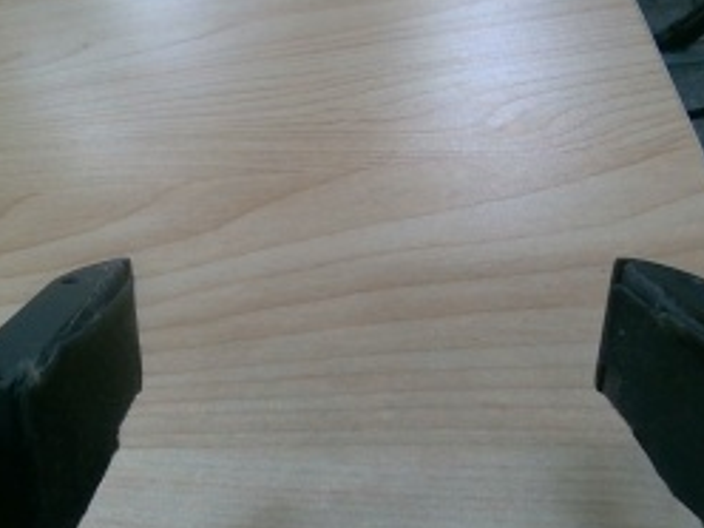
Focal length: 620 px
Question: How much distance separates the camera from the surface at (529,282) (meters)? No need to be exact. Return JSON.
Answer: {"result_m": 0.15}

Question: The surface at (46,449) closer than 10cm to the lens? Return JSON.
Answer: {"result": true}

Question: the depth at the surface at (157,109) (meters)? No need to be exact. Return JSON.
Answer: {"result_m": 0.22}

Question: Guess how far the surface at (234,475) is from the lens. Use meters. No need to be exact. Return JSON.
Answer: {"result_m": 0.13}

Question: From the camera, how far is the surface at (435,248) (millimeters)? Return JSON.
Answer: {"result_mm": 156}

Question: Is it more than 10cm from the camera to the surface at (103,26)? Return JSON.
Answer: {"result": true}

